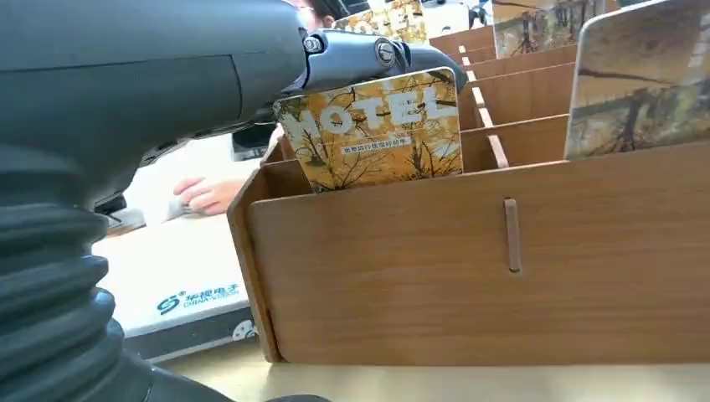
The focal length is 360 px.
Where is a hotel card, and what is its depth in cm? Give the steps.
Location: (373, 131)
Endpoints: (290, 143), (458, 119)
Apparent size = √((458 − 290)² + (143 − 119)²) = 170 px
Real size ≈ 5.7 cm
Depth = focal length × real size / apparent size = 360 × 5.7 / 170 = 12.1 cm
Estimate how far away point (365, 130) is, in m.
0.117
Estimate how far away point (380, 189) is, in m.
0.124
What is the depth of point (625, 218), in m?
0.108
